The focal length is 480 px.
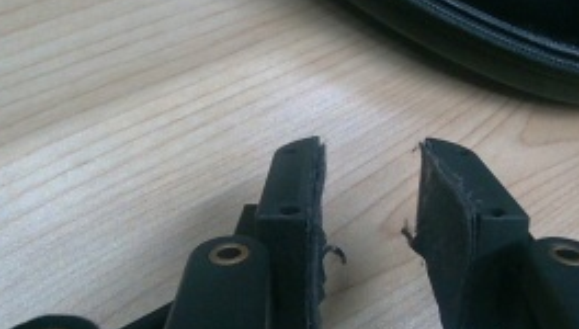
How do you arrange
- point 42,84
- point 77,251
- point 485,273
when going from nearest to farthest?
1. point 485,273
2. point 77,251
3. point 42,84

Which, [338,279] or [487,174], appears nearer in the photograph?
[487,174]

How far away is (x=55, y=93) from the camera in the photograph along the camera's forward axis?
142 millimetres

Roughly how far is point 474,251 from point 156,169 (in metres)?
0.090

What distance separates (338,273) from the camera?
125 mm

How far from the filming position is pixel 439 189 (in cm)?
8.7

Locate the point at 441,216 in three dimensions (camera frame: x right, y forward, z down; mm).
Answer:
(28, 86, 10)

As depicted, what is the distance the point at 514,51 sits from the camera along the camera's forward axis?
0.136 metres

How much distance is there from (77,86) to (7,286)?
58mm

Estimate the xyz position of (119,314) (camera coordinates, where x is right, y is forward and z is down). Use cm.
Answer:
(-4.0, 11.6, 3.6)

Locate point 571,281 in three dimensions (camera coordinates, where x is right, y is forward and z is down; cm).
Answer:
(3.8, 6.1, 1.6)

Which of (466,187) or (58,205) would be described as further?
(58,205)

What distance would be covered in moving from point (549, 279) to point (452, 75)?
0.113 meters

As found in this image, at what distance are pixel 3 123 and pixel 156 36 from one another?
5.1 centimetres

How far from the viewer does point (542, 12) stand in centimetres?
13.3

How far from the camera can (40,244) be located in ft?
0.398

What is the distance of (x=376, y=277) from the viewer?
4.95 inches

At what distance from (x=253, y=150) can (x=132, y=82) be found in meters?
0.042

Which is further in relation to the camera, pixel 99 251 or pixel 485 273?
pixel 99 251

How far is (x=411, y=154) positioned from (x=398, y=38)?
47mm

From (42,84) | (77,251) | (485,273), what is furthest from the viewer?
(42,84)

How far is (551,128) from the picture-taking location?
0.155m

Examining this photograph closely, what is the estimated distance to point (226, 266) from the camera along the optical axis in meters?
0.071
